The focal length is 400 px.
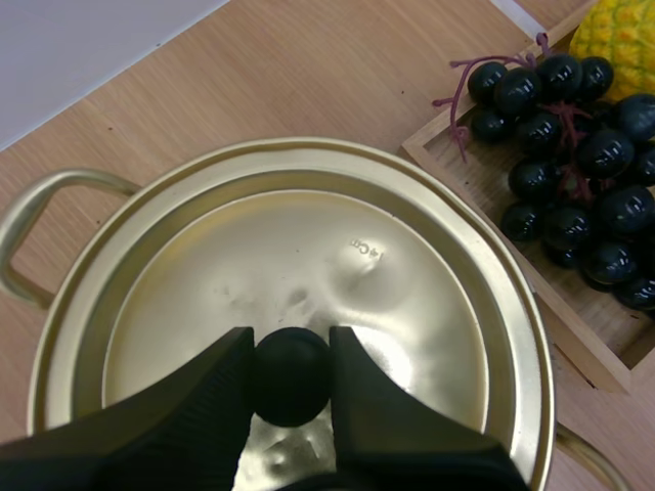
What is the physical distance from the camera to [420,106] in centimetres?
23.7

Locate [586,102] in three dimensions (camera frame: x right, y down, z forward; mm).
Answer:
(127, -72, 199)

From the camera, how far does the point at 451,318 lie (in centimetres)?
14.2

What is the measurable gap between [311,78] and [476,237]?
0.497ft

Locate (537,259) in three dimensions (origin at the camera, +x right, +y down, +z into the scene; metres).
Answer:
(0.107, 0.008, 0.209)

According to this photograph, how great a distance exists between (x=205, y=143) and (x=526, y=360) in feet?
0.643

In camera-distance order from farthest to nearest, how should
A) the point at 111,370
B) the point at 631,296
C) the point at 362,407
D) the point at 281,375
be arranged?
the point at 631,296, the point at 111,370, the point at 281,375, the point at 362,407

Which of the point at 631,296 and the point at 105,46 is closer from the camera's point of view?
the point at 631,296

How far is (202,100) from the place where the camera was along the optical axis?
9.28 inches

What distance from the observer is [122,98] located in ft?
0.770

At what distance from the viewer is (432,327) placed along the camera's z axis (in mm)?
141

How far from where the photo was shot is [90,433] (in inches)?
2.43

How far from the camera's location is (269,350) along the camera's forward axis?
118mm

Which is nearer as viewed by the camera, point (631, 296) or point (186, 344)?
point (186, 344)

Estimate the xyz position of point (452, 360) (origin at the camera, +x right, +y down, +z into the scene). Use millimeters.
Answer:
(41, 41, 139)

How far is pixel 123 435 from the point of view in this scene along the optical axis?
0.061 meters

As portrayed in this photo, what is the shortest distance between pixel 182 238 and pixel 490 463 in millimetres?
127

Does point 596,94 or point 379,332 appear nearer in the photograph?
point 379,332

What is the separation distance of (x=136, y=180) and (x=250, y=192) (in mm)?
110

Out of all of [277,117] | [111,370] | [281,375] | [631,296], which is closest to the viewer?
[281,375]

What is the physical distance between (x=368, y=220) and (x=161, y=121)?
0.509ft

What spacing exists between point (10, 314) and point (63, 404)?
0.112 m

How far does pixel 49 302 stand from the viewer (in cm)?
13.9
